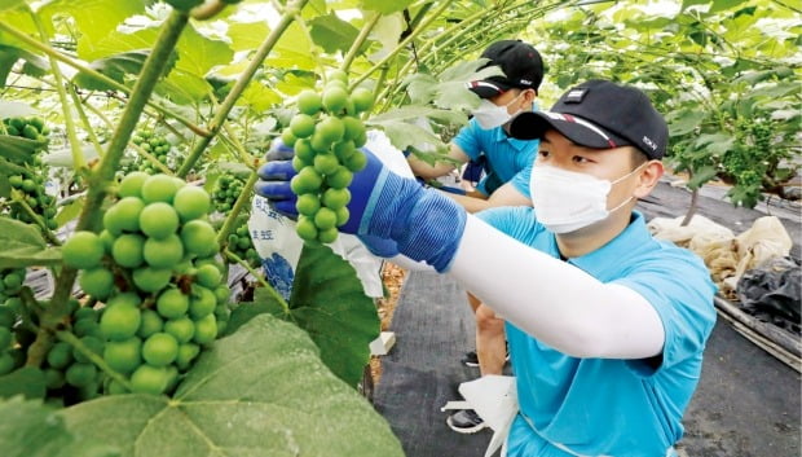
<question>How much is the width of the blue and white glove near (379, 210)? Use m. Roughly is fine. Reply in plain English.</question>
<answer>In reality, the blue and white glove near (379, 210) is 0.10 m wide.</answer>
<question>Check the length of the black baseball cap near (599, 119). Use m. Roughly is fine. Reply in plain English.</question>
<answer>The longest side of the black baseball cap near (599, 119) is approximately 0.28 m.</answer>
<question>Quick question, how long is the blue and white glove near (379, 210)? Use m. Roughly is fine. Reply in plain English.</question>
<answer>Physically, the blue and white glove near (379, 210) is about 0.27 m in length.</answer>
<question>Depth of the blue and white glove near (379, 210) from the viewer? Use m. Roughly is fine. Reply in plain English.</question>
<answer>From the lens, the blue and white glove near (379, 210) is about 0.87 m away.</answer>
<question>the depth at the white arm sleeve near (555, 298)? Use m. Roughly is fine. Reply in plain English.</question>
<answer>From the lens, the white arm sleeve near (555, 298) is about 0.90 m away.</answer>
